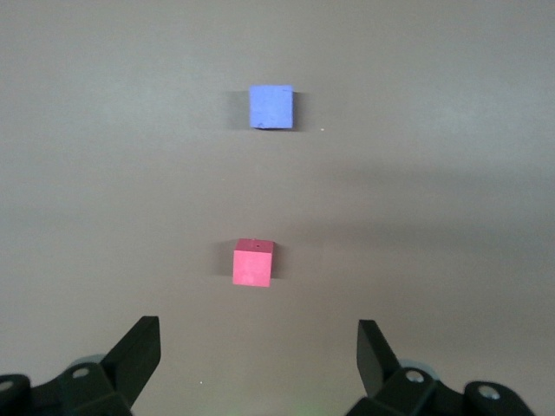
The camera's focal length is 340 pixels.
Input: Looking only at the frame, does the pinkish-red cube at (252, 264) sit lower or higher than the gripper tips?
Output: higher
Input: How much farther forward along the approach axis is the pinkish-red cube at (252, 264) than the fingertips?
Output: 14.6in
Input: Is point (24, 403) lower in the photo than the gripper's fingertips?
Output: yes
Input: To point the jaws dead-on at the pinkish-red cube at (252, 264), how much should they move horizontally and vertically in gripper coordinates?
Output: 1.3in to the left, 2.2in down
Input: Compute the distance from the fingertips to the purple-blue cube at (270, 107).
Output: 15.1in
